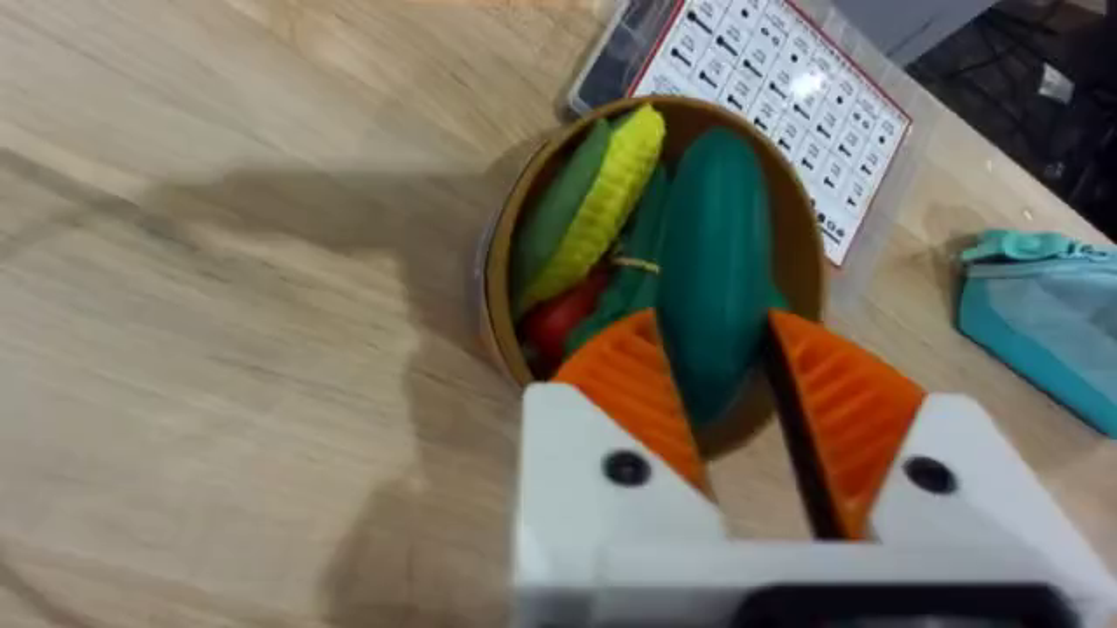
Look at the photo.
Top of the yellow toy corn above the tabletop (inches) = 4
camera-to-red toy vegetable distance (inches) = 10
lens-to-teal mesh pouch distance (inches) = 15
